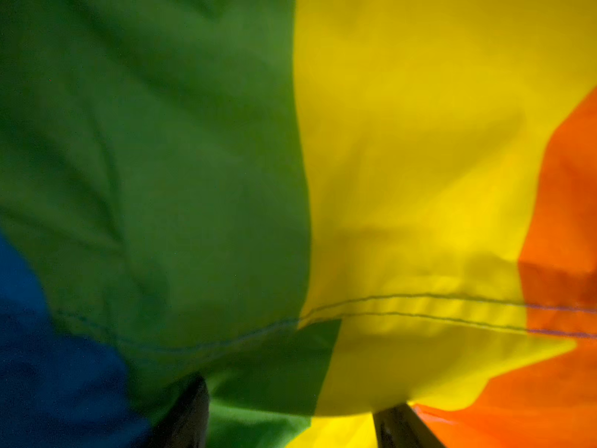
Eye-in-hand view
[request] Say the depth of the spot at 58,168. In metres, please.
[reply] around 0.069 metres
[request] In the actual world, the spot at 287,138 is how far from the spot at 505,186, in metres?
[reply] around 0.068 metres
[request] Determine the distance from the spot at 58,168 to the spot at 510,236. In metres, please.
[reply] around 0.137 metres
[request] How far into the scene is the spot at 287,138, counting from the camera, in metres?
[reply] around 0.077 metres
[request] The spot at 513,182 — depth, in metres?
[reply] around 0.080 metres
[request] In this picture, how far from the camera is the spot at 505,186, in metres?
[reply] around 0.081 metres
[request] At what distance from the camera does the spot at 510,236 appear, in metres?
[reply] around 0.082 metres
